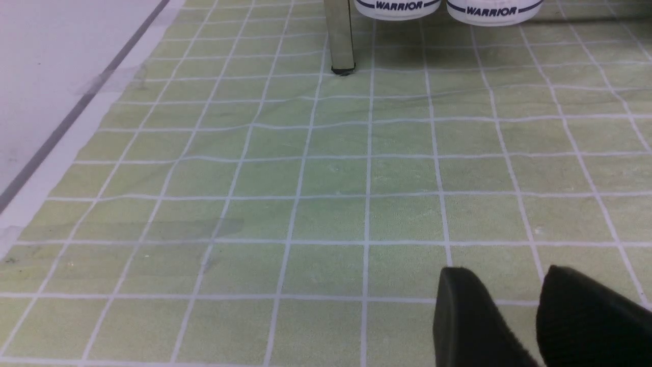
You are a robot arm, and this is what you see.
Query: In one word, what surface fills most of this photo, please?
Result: Floor
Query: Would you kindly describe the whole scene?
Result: The photo looks down at a greenish floor marked with a grid of pale lines, with a light-coloured surface along the left side. At the top are a metallic leg with a dark foot and the lower parts of two white, rounded objects marked "WARRIOR". Dark gripper fingers reach in from the bottom right.
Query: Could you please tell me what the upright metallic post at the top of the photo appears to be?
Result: A leg of some furniture
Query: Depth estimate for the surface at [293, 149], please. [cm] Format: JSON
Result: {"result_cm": 35.0}
